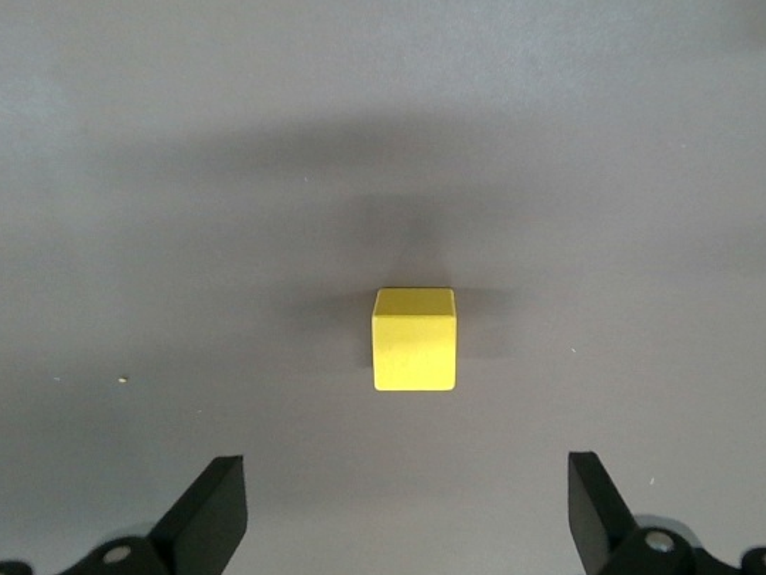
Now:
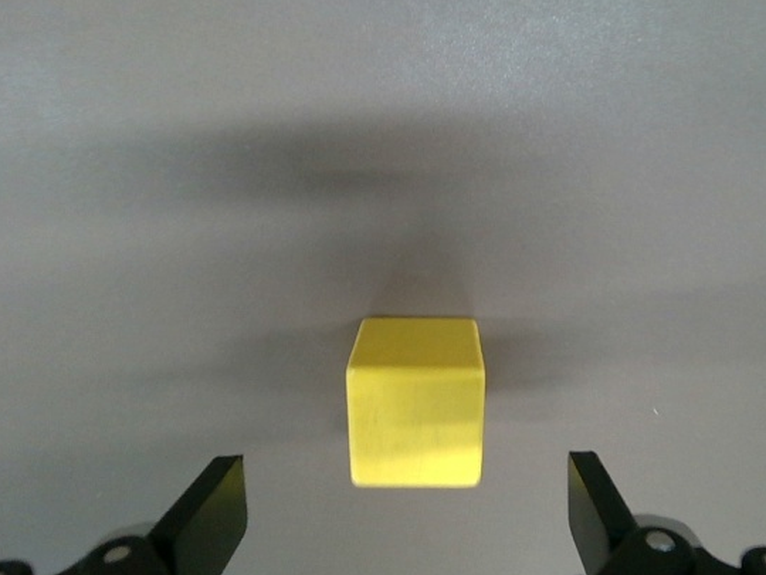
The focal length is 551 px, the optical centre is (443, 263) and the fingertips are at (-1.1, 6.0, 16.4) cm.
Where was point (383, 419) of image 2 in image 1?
[395, 347]
